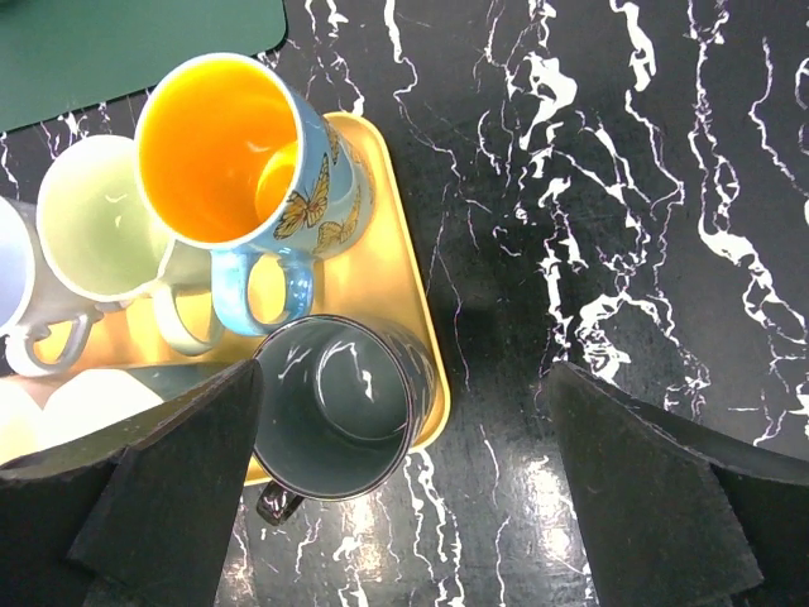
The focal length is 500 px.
If this photo were flipped upside down, would the pale blue mug @ (x=250, y=180) appear above the dark grey mug @ (x=349, y=385)?
No.

If the gripper moved left, as seen from its wrist camera, would that carry it toward the pale blue mug @ (x=250, y=180)?
Yes.

